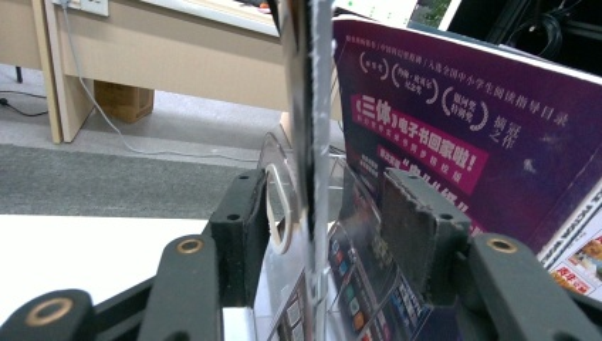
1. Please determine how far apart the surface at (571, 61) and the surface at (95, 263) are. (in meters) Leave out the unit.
1.440
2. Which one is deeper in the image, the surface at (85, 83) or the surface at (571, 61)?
surface at (85, 83)
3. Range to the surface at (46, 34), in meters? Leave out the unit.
1.127
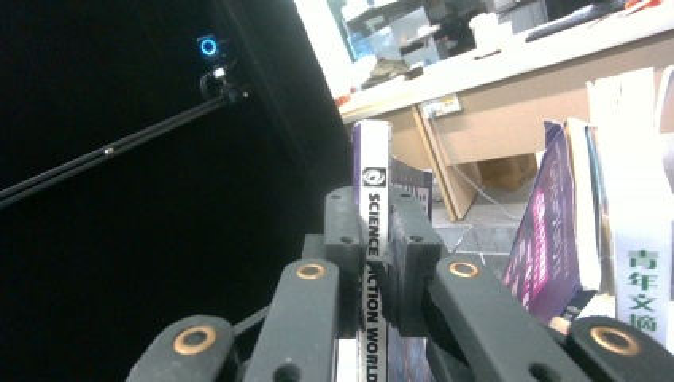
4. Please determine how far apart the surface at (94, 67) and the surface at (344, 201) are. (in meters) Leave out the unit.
1.360
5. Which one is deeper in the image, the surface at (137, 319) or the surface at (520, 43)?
surface at (520, 43)
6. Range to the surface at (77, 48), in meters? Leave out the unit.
1.094
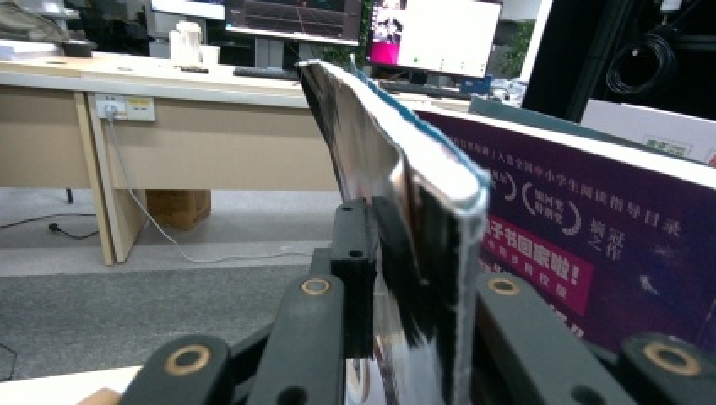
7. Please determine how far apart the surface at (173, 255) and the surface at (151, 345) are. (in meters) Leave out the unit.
0.496
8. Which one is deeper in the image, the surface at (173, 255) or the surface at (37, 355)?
surface at (173, 255)
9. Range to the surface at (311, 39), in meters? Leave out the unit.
1.688
